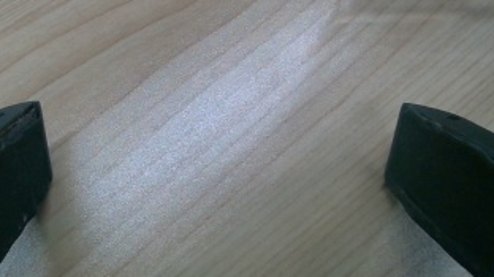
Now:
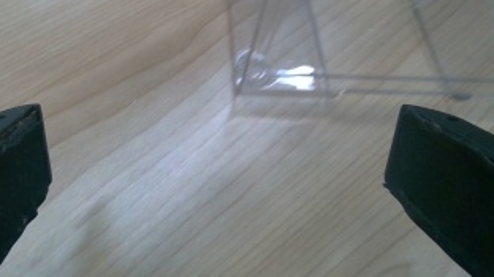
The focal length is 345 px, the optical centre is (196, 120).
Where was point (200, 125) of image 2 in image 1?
[289, 19]
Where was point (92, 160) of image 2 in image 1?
[165, 57]
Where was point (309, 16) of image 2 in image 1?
out of view
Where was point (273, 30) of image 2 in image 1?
out of view
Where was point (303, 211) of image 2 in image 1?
hidden
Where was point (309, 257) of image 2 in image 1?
hidden
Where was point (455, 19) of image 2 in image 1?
out of view
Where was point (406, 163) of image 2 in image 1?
on the gripper
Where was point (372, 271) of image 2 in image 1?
out of view
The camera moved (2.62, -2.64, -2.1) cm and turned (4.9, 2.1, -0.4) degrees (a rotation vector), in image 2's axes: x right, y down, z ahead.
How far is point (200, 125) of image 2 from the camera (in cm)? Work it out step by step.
In image 1: (289, 19)
Lens distortion: small
Corrected for the turn = (289, 19) rotated by (-4.9, -2.1, 0.4) degrees = (274, 52)
Parallax in x = 274 − 200 = 74 px
Pixels from centre = 274 − 196 = 78 px
Depth = (focal length × move right − pixels from centre × move ahead) ÷ parallax = (345 × 2.62 − 78 × (-2.1)) ÷ 74 = (903.9 − (-163.8)) ÷ 74 = 1067.7 ÷ 74 = 14.4 cm
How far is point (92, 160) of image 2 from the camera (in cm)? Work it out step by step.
In image 1: (165, 57)
Lens distortion: small
Corrected for the turn = (165, 57) rotated by (-4.9, -2.1, 0.4) degrees = (153, 87)
Parallax in y = 87 − 160 = -73 px
Pixels from centre = 87 − 120 = -33 px
Depth = (focal length × move down − pixels from centre × move ahead) ÷ parallax = (345 × (-2.64) − (-33) × (-2.1)) ÷ (-73) = (-910.8 − 69.3) ÷ (-73) = -980.1 ÷ (-73) = 13.4 cm
